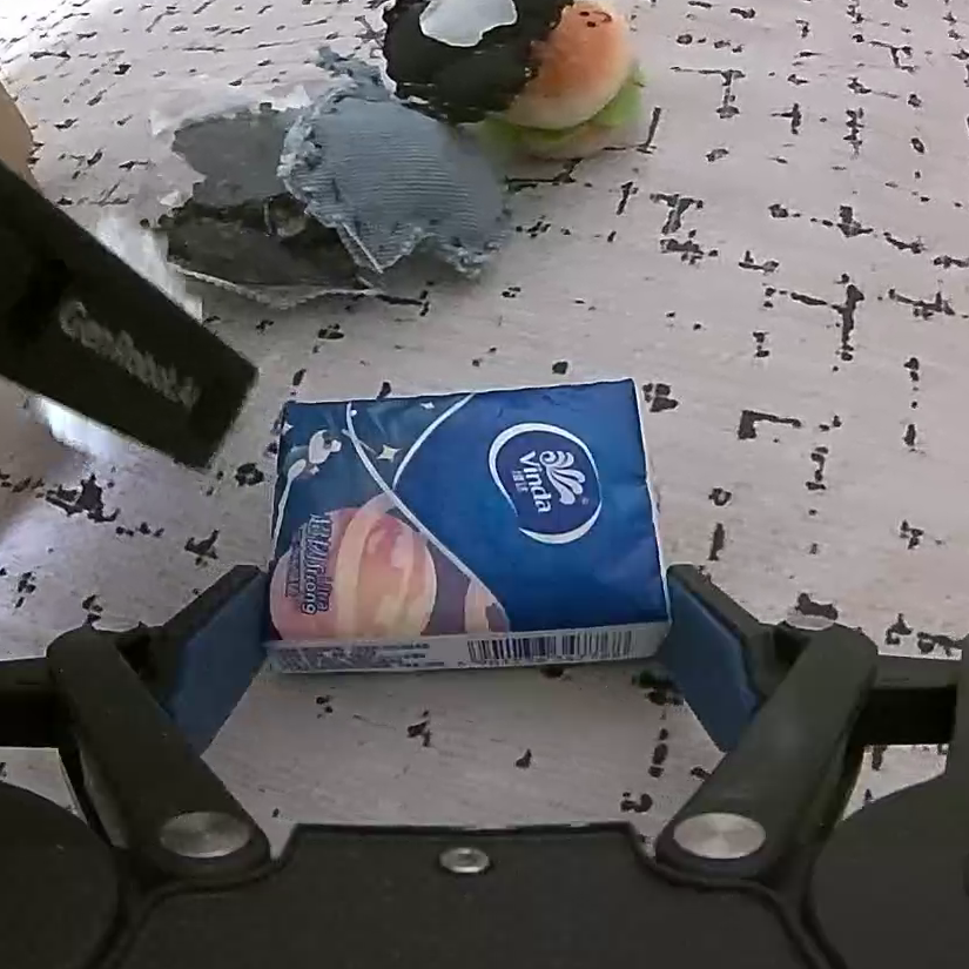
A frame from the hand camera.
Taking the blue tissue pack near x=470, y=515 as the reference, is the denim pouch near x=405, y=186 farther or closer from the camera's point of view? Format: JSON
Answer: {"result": "farther"}
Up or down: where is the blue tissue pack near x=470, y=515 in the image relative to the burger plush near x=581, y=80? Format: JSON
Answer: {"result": "down"}
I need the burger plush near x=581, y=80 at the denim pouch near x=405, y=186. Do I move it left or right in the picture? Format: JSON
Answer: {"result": "left"}
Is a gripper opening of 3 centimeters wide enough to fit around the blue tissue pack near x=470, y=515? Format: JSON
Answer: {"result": false}
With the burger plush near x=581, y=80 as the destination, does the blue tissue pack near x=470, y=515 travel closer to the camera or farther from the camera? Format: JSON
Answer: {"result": "farther"}
